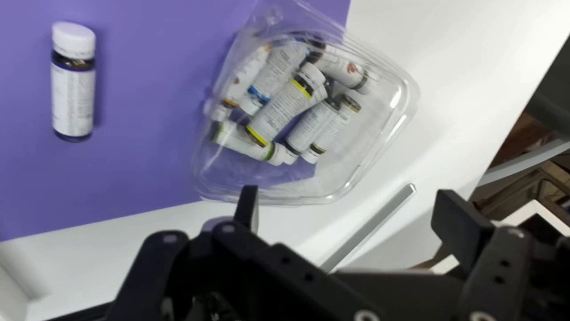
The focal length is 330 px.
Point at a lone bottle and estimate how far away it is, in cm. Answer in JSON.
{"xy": [73, 98], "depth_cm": 21.8}
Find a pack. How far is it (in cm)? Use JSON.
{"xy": [369, 129], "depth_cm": 39.2}
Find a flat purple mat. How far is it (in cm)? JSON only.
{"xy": [147, 178], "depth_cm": 31.6}
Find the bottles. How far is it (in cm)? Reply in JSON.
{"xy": [280, 107], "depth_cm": 26.6}
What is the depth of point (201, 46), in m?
0.25
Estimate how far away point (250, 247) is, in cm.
10.4
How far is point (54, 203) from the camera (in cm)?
29.5
